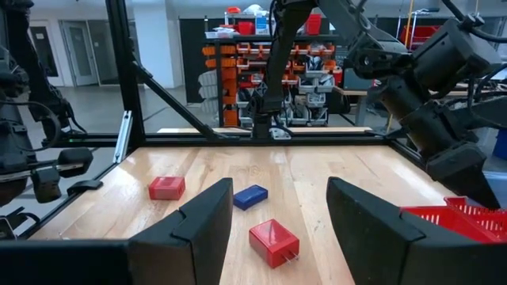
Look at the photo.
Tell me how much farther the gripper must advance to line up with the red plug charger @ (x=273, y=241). roughly 16.8 cm
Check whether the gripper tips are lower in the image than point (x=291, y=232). no
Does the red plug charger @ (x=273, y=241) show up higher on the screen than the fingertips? no
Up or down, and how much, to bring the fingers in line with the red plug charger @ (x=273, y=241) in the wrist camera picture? down by 17.9 cm
